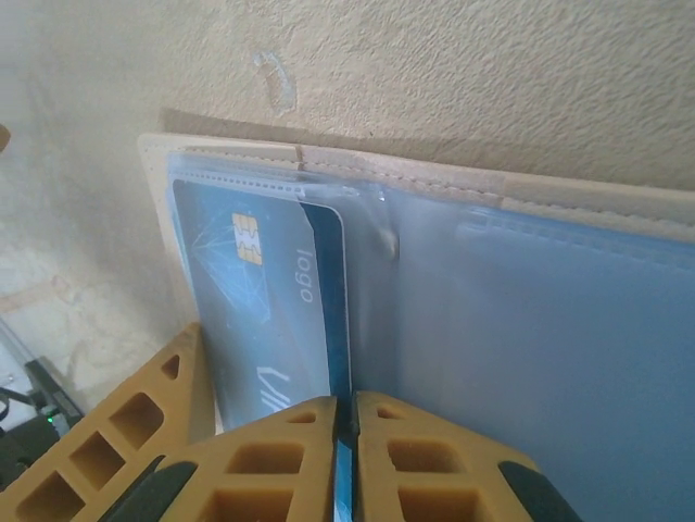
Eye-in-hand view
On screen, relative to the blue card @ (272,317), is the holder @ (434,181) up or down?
up

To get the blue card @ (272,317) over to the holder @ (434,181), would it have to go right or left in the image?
right

